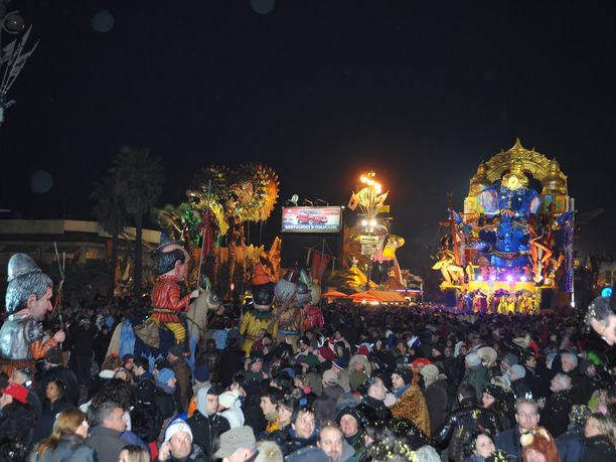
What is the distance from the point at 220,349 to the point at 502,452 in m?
8.66

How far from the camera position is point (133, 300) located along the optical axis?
96.5ft

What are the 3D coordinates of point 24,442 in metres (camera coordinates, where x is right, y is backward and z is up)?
(-2.35, -5.71, -1.75)

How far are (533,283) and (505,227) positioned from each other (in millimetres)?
4411

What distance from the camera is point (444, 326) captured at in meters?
19.1

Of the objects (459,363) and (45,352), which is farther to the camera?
(459,363)

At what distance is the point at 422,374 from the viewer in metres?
8.84

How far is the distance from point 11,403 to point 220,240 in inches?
2059

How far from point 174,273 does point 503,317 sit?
63.4 feet

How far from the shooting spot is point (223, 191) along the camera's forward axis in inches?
2152

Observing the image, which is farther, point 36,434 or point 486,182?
point 486,182

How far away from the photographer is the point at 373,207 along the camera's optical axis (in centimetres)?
7298

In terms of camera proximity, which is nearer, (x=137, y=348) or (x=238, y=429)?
(x=238, y=429)

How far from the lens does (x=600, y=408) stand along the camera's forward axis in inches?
258

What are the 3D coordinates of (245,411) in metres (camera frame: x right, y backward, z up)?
(-0.65, -7.18, -1.87)

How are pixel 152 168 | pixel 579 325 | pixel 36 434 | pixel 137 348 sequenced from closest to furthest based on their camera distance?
pixel 36 434 → pixel 137 348 → pixel 579 325 → pixel 152 168

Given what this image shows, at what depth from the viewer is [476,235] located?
173ft

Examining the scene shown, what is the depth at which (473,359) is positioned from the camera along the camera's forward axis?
937cm

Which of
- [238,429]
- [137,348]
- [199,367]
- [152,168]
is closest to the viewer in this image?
[238,429]

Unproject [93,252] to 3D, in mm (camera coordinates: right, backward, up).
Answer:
(-18667, -59951, -1836)

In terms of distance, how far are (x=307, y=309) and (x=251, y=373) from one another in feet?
29.9

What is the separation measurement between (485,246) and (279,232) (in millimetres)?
28567

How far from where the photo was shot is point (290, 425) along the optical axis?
20.6ft
